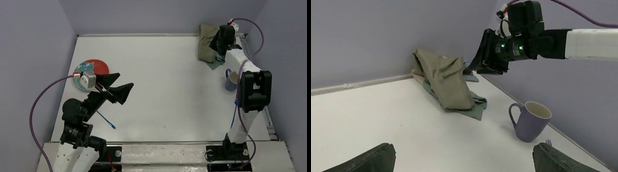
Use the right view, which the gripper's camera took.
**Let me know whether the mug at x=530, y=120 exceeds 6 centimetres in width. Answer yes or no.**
Yes

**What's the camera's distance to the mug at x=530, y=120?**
70.6 centimetres, roughly.

